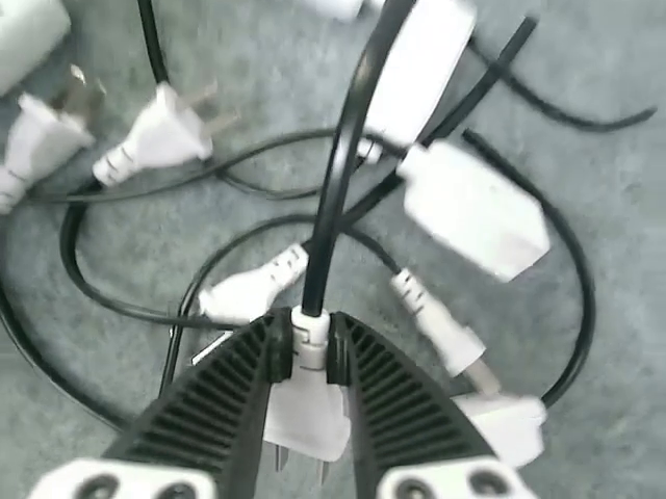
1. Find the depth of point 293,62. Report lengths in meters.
0.174
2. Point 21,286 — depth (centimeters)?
15.6
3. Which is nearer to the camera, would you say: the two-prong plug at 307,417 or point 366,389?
point 366,389
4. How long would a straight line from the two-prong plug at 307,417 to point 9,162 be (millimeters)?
122
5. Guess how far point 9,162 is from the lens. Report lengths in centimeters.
14.8
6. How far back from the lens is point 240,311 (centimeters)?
15.8
